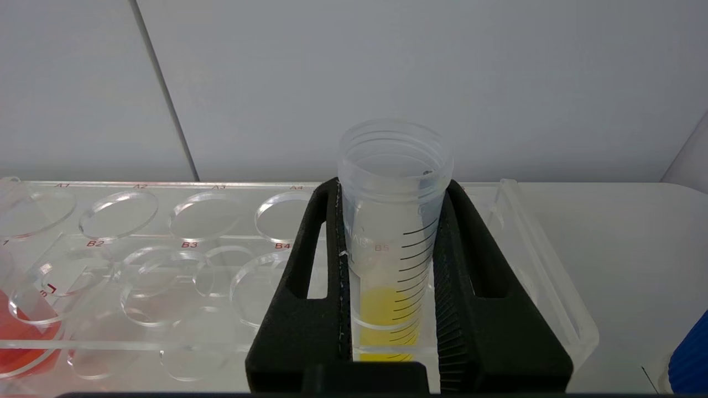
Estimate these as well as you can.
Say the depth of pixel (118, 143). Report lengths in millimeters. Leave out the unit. 281
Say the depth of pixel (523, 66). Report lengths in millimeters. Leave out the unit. 245
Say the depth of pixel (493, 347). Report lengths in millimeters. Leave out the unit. 69
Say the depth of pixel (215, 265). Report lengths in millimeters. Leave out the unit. 202
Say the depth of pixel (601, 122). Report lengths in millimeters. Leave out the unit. 271
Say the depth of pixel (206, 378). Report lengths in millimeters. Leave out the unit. 162
